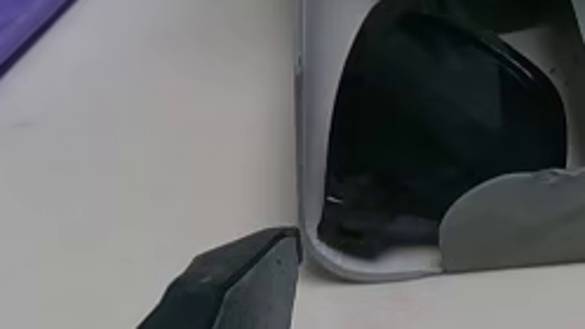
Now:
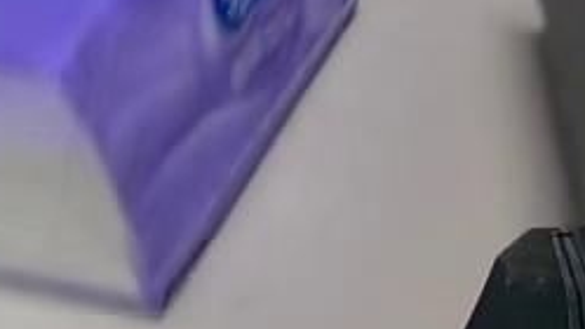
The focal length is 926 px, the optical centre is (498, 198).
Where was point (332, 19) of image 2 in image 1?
out of view
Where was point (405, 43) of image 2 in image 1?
out of view
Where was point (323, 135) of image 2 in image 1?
[116, 0]
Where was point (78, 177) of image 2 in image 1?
out of view
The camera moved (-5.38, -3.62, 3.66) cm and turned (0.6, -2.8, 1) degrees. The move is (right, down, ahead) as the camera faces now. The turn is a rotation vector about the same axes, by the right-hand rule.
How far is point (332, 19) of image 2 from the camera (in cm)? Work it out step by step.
Match in image 1: out of view, so can't triangulate
Depth ≈ 25.2 cm
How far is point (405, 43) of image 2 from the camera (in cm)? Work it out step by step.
Match in image 1: out of view, so can't triangulate
Depth ≈ 26.1 cm
